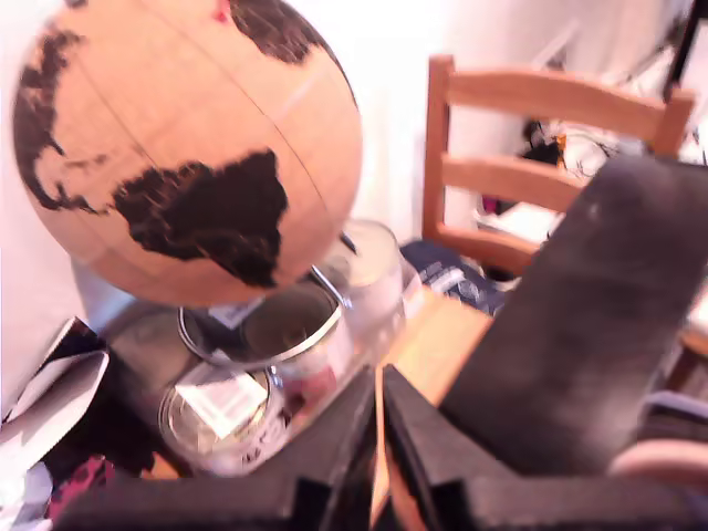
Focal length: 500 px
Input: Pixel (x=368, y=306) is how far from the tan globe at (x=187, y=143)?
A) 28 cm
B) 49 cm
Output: A) 28 cm
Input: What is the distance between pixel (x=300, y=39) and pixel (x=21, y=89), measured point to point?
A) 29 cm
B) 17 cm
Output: B) 17 cm
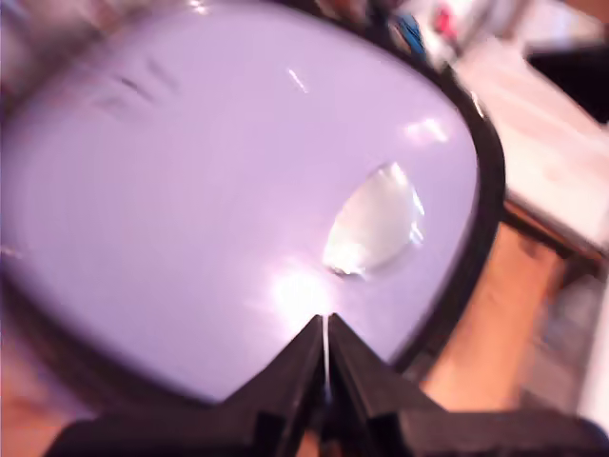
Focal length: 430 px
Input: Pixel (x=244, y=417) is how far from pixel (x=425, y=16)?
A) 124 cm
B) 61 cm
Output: A) 124 cm
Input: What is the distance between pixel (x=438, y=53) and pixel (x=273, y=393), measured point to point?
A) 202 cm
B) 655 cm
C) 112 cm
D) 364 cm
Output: C) 112 cm
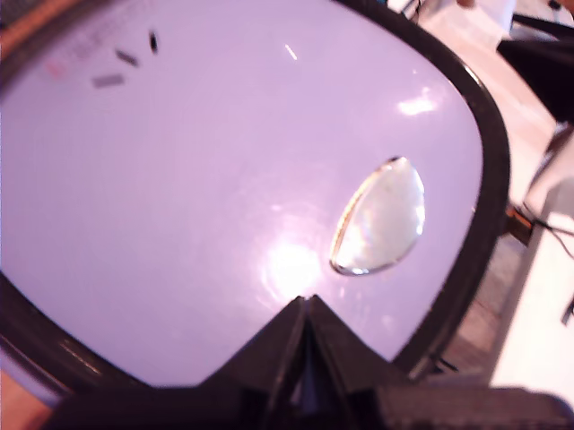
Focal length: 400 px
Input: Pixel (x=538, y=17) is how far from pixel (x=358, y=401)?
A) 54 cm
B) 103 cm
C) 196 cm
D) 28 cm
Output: C) 196 cm
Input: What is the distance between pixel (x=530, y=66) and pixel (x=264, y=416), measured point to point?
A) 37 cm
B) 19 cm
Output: A) 37 cm
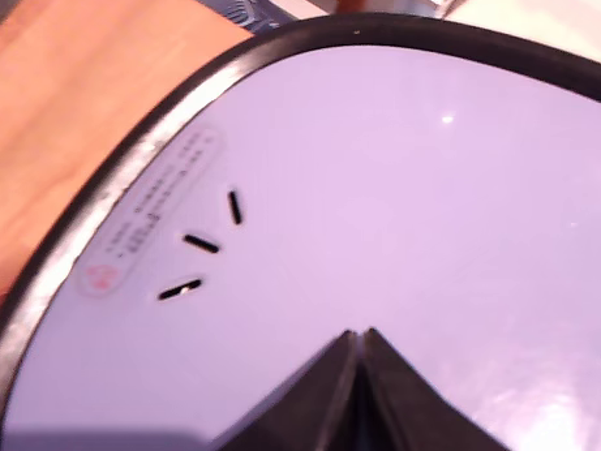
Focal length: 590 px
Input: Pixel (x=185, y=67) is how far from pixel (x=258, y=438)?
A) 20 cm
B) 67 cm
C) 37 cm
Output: C) 37 cm
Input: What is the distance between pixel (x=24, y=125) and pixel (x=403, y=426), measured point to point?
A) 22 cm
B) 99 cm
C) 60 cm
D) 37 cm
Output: D) 37 cm
